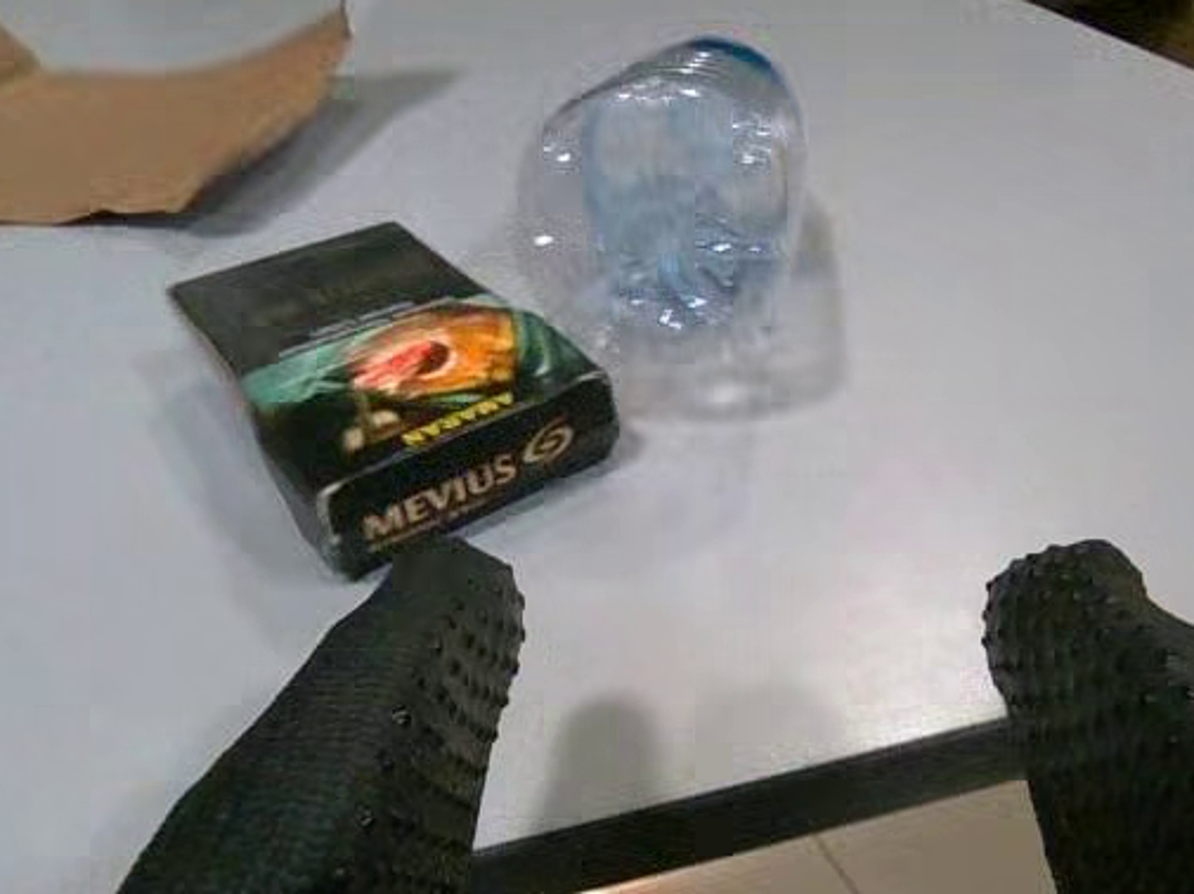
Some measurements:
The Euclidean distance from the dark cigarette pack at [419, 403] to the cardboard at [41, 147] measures 25.7 cm.
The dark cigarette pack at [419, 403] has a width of 5.6 cm.
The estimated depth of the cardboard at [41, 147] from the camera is 33.1 cm.
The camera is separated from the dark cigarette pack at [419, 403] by 17.5 cm.
